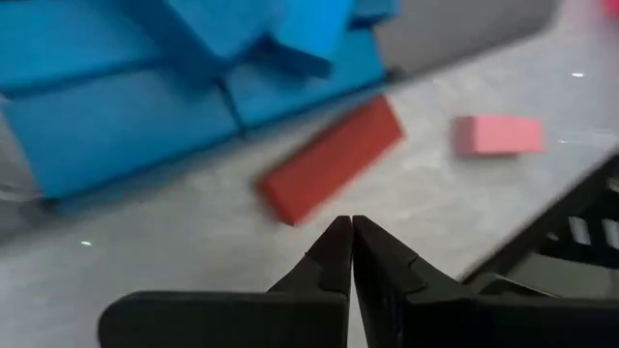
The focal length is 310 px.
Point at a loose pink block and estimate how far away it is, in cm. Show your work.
Pixel: (498, 134)
Edge pixels: (498, 115), (498, 156)
Size in the image = 156 − 115 = 41 px
True size ≈ 2.6 cm
Depth = focal length × true size ÷ size in the image = 310 × 2.6 ÷ 41 = 19.7 cm
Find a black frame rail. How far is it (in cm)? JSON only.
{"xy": [571, 241], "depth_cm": 49.3}
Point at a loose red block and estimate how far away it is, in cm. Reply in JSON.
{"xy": [330, 160], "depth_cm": 14.2}
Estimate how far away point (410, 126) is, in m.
0.184
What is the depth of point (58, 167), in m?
0.090
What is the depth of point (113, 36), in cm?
9.4
